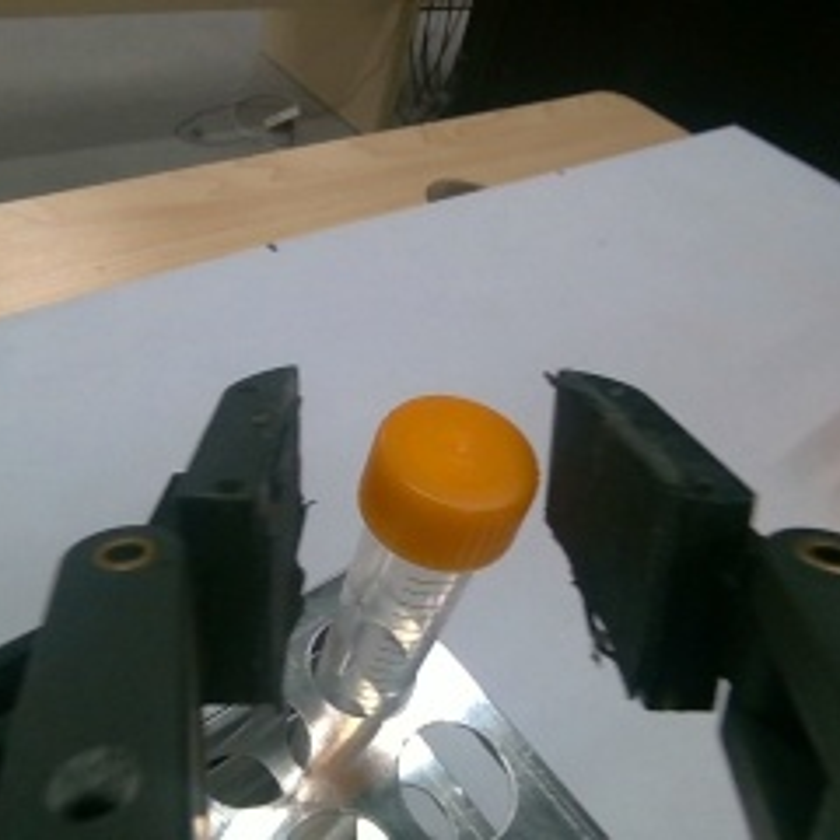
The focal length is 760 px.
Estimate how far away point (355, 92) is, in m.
1.856
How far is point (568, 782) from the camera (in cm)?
19.6
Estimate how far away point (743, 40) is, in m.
1.101
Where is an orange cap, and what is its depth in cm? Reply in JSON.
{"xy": [449, 474], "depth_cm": 8.8}
